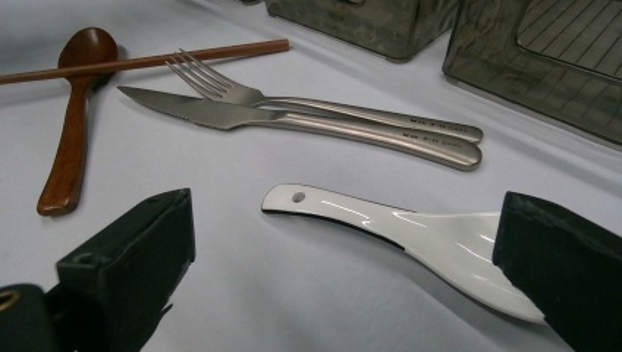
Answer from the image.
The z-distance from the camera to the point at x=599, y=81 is 5.7 inches.
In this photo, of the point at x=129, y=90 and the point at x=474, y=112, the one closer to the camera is the point at x=474, y=112.
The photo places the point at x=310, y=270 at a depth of 5.1 inches.
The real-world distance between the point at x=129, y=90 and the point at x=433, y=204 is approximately 8.1 inches.
